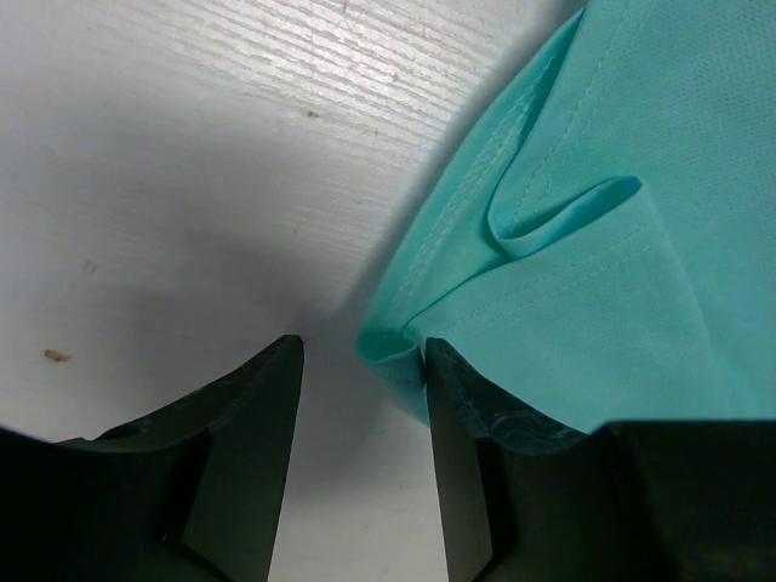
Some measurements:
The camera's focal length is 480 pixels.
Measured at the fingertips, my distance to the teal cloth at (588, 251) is 3in.
